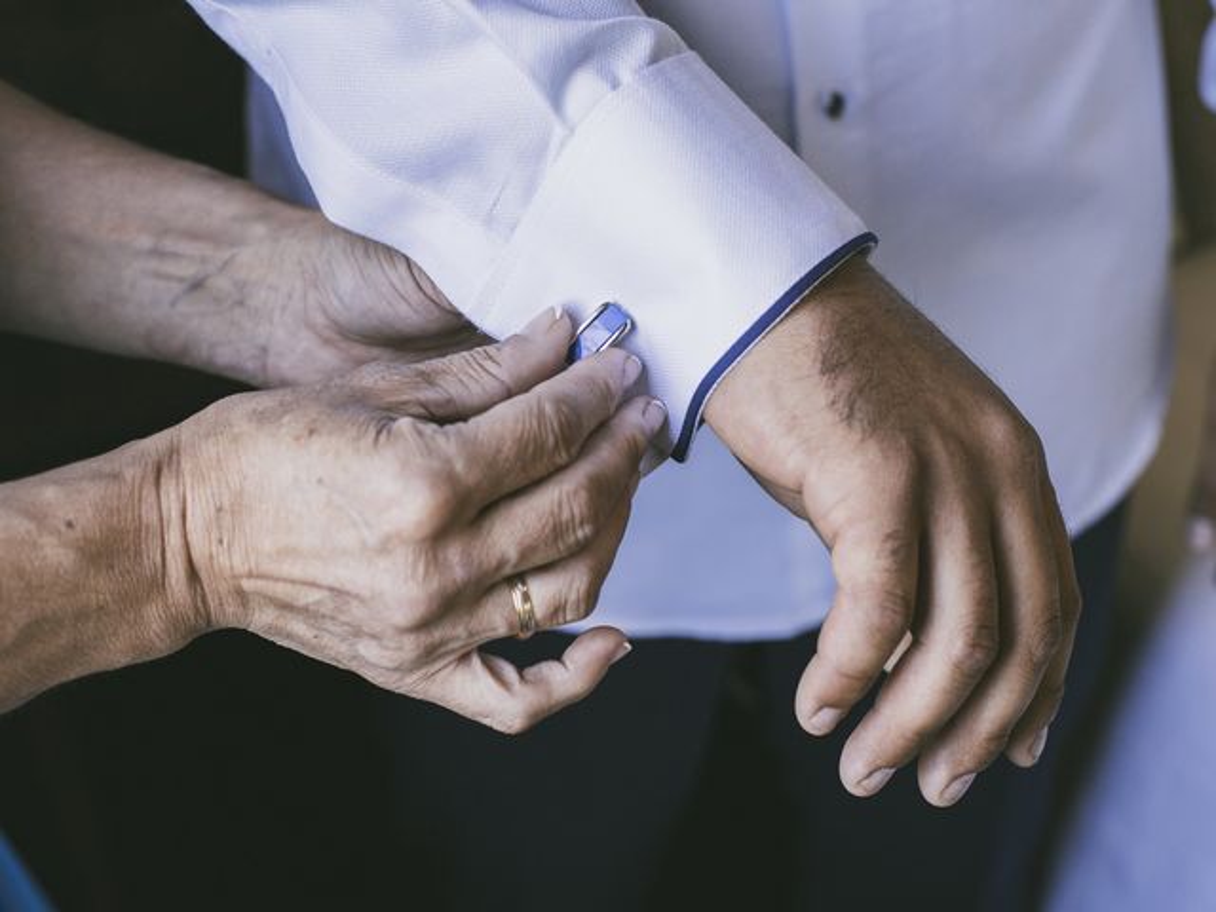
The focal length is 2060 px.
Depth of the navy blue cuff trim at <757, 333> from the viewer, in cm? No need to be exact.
63 centimeters
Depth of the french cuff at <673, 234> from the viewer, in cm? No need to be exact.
64 centimeters
